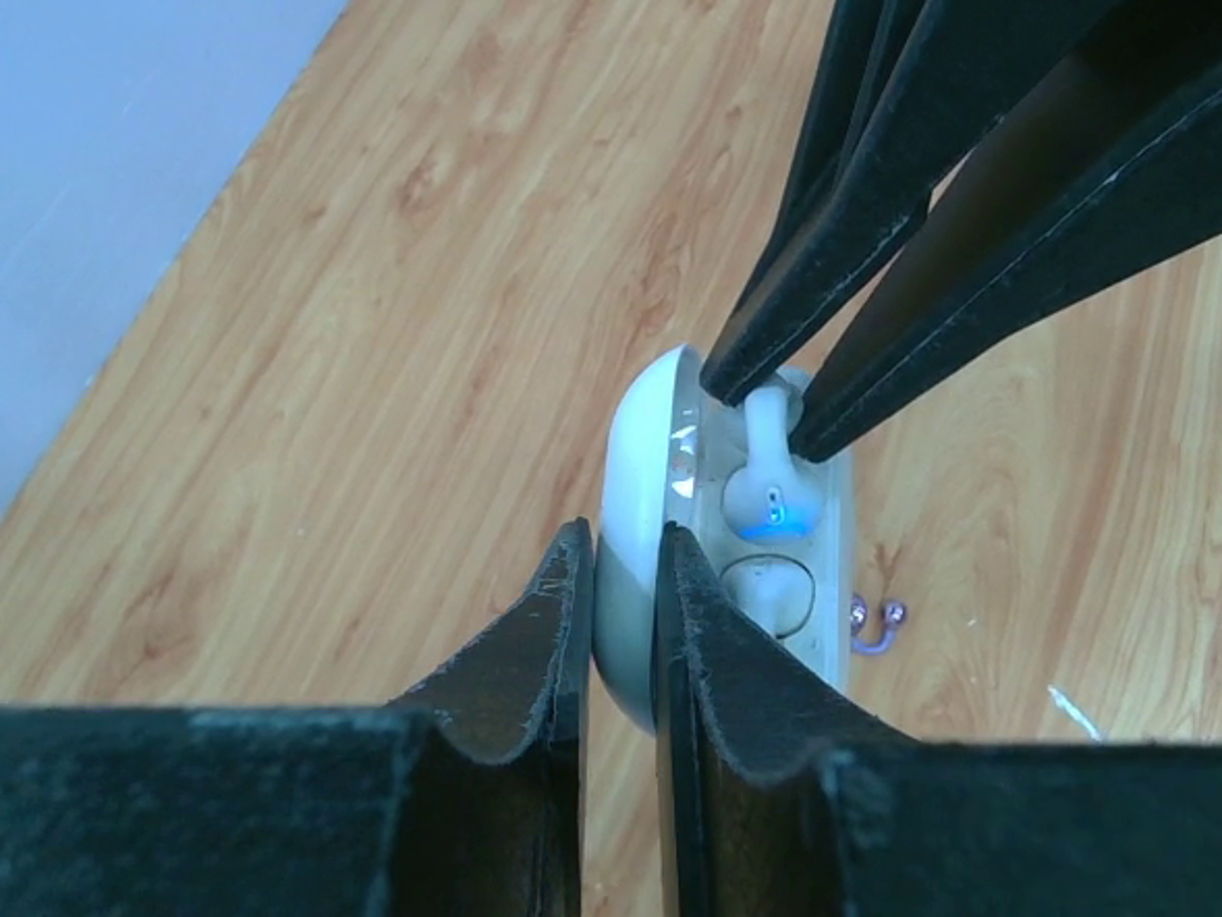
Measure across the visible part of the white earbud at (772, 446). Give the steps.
Actual size ≈ 2.6 cm
Edges: (772, 380), (772, 542)
Size in the image = 542 − 380 = 162 px
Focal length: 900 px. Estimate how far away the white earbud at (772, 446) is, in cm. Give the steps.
Depth = focal length × actual size ÷ size in the image = 900 × 2.6 ÷ 162 = 14.4 cm
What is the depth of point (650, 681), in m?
0.129
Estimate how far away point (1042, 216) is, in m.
0.107
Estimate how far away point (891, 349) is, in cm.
12.7
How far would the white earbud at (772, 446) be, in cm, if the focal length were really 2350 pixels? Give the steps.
Depth = focal length × actual size ÷ size in the image = 2350 × 2.6 ÷ 162 = 37.7 cm
